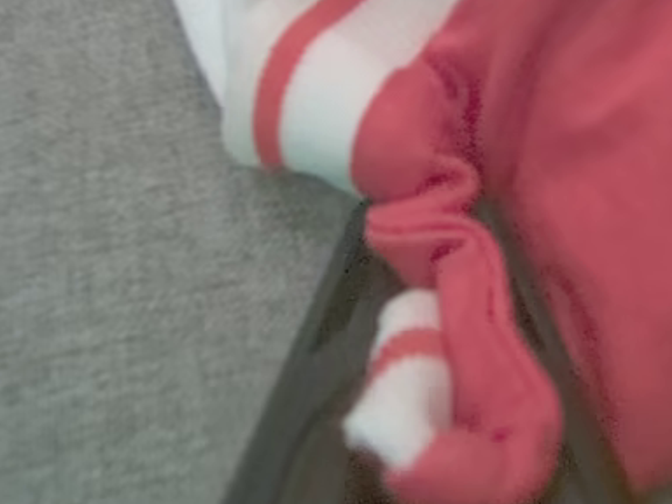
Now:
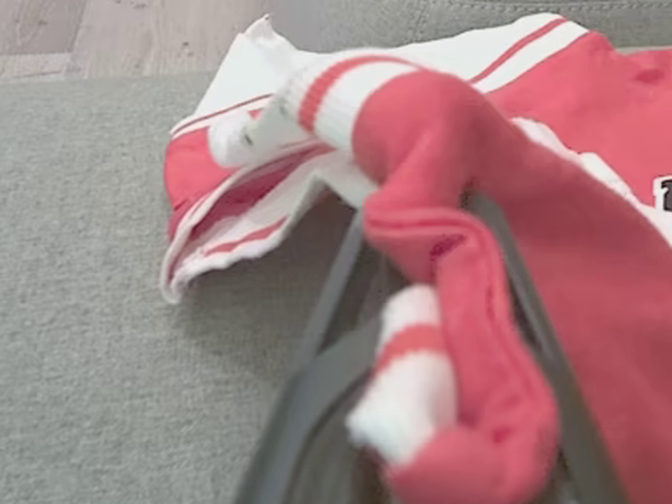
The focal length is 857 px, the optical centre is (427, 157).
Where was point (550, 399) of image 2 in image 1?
on the gripper
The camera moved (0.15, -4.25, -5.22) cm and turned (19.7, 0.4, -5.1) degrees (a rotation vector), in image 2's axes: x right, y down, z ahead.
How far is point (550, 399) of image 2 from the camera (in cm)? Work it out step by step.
Match in image 1: it moves with the camera, so can't triangulate
Depth ≈ 7.1 cm
